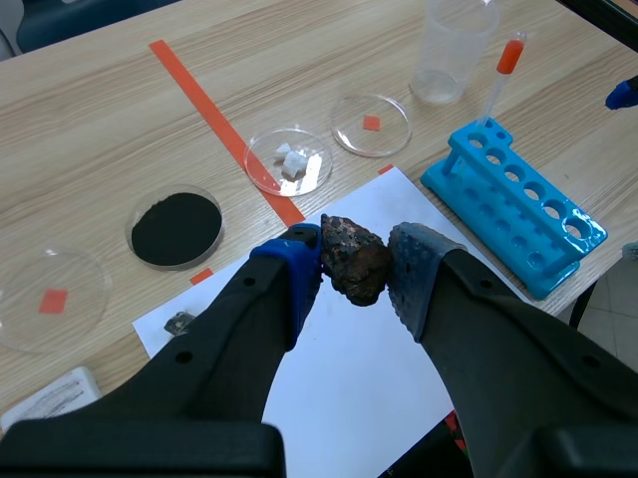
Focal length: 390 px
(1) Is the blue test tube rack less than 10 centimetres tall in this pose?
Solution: yep
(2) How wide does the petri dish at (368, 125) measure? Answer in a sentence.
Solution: The span of the petri dish at (368, 125) from edge to edge is 9.1 centimetres.
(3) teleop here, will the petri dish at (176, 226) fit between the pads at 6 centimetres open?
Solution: nope
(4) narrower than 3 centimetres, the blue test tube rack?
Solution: nope
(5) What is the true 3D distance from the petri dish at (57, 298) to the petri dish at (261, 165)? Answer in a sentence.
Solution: The direct distance between the petri dish at (57, 298) and the petri dish at (261, 165) works out to 22.3 centimetres.
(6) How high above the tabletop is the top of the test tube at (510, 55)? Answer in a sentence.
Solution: The top of the test tube at (510, 55) is 15.3 centimetres above the tabletop.
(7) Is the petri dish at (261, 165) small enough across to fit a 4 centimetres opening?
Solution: nope
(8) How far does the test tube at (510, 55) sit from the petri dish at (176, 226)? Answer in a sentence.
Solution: distance from the petri dish at (176, 226) to the test tube at (510, 55) is roughly 31.5 centimetres
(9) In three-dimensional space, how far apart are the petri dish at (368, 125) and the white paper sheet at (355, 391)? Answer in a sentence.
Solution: Taking depth into account, the petri dish at (368, 125) and the white paper sheet at (355, 391) are 28.8 centimetres apart.
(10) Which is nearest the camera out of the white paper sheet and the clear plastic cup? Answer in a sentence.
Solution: Between the white paper sheet and the clear plastic cup, the one more in the foreground is the white paper sheet.
